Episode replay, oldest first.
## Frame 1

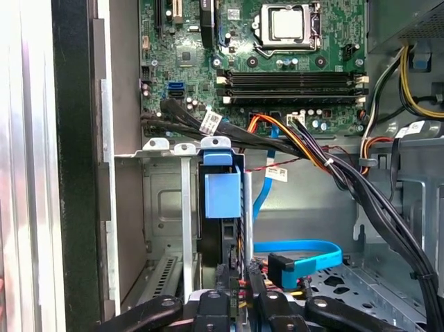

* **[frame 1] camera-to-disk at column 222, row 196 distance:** 16.0 centimetres
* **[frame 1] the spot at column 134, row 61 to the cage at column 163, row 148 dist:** 16.1 centimetres
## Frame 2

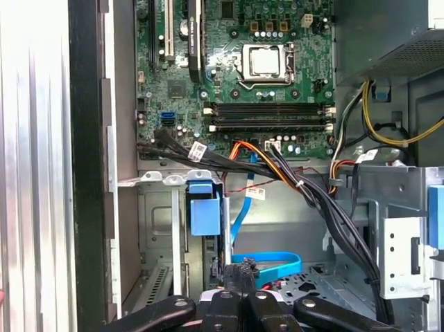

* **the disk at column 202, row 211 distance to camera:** 19.8 centimetres
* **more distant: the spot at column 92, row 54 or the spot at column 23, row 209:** The spot at column 23, row 209
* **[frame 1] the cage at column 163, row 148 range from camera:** 15.6 centimetres
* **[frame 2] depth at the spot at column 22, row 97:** 34.2 centimetres
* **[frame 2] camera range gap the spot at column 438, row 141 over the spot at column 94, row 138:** 13.5 centimetres
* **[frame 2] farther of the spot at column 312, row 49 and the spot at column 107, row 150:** The spot at column 312, row 49
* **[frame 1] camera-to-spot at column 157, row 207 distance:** 31.3 centimetres
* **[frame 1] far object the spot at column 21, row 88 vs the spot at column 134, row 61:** The spot at column 134, row 61
